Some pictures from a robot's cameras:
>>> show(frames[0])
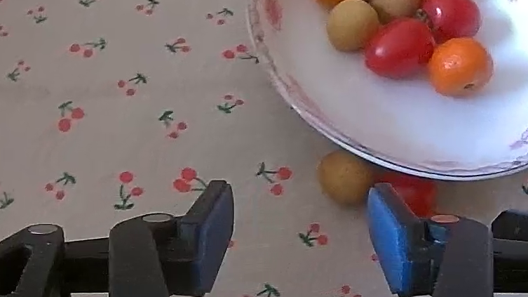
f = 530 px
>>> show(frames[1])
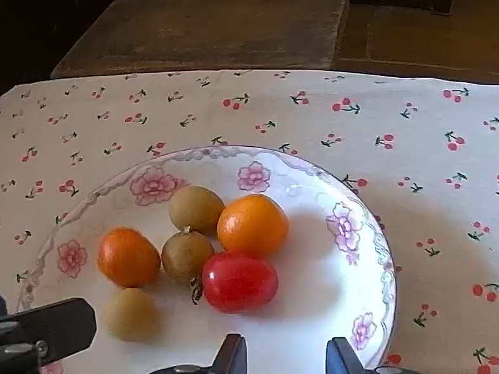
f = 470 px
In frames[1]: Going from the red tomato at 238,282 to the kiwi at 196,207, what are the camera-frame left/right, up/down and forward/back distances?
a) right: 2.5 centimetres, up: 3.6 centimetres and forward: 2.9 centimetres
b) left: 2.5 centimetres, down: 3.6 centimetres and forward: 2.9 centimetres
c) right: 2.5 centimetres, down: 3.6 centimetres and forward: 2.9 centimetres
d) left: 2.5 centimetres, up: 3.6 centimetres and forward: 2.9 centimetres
d
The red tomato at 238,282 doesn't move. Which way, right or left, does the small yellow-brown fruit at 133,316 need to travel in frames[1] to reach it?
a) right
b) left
a
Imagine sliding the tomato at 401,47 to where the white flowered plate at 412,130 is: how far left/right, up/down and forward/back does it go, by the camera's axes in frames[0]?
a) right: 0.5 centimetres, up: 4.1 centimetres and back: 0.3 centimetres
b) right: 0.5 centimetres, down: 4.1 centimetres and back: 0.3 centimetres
b
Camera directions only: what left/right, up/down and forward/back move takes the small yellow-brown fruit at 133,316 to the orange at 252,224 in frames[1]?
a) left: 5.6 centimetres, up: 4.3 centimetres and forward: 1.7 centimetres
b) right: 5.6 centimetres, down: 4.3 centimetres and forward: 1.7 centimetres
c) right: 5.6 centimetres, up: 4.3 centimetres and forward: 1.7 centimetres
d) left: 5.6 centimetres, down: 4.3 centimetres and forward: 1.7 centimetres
c
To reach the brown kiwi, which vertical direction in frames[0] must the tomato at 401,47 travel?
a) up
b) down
a
